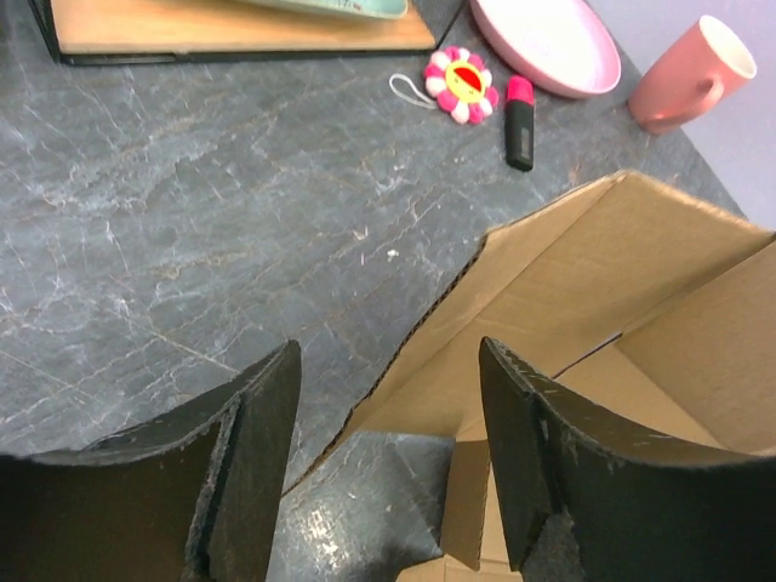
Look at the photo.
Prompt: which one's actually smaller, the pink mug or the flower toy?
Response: The flower toy

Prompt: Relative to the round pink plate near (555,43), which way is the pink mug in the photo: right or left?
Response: Right

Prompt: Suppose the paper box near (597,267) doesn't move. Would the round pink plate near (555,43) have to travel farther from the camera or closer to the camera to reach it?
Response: Closer

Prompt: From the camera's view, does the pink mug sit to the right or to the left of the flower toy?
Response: Right

